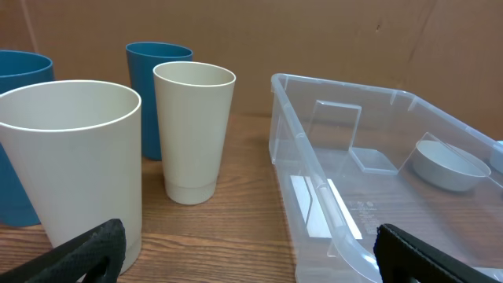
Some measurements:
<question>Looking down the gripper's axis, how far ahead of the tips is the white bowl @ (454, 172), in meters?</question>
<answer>Approximately 0.250 meters.</answer>
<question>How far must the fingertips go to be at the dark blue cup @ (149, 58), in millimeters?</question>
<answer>Approximately 287 millimeters.</answer>
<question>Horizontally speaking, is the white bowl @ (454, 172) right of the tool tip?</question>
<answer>Yes.</answer>
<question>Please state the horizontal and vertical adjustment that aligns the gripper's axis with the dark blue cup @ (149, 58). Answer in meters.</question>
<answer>0.127 meters left, then 0.027 meters up.</answer>
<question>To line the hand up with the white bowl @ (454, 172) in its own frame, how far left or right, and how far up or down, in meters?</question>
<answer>0.303 meters right, then 0.135 meters down.</answer>
